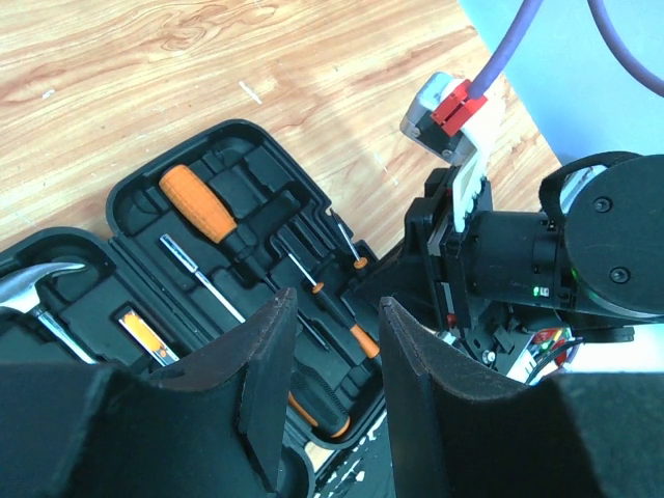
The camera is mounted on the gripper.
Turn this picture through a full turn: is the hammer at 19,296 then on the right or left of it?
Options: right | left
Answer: left
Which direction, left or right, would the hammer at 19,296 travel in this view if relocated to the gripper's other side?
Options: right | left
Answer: right
